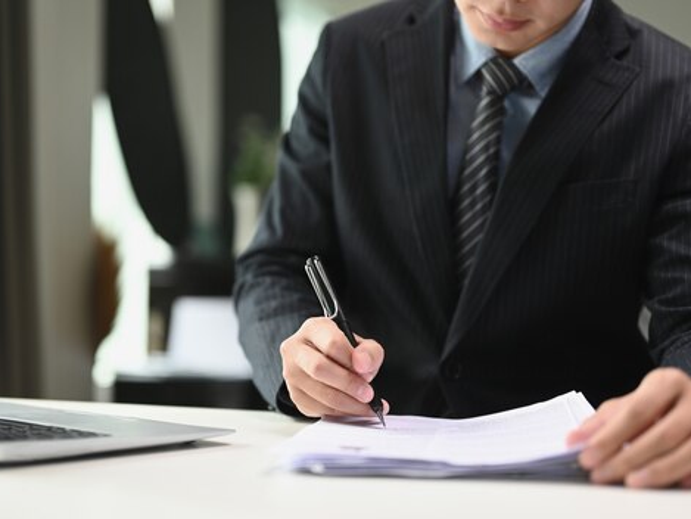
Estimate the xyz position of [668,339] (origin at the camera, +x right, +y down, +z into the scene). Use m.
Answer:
(0.42, 0.10, 1.50)

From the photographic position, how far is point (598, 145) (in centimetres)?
166

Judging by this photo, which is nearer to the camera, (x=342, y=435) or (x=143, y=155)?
(x=342, y=435)

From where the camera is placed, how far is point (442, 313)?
1.69 metres

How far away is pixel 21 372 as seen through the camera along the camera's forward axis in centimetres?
403

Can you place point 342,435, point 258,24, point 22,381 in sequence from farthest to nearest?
1. point 258,24
2. point 22,381
3. point 342,435

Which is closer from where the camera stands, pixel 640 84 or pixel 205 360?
pixel 640 84

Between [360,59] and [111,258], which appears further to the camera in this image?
[111,258]

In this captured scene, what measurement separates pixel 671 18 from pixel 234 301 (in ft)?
15.0

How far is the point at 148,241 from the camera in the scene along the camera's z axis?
5782 mm

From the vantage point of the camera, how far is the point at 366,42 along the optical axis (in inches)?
71.9

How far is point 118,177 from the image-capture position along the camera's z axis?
546cm

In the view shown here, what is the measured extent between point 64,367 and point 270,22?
8.11 ft

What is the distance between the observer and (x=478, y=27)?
165cm

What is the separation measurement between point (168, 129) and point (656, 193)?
4248mm

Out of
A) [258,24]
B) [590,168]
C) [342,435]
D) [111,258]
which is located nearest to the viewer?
[342,435]

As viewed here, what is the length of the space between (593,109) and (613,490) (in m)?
0.82

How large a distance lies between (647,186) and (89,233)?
3.59 metres

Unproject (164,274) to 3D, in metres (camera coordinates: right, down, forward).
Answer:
(-0.82, 0.07, 5.16)

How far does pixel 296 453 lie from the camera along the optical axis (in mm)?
1010

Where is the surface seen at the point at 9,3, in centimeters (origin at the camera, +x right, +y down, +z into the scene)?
(-119, -90, 401)

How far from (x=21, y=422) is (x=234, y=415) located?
13.8 inches

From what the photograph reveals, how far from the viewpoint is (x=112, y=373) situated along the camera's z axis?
514cm
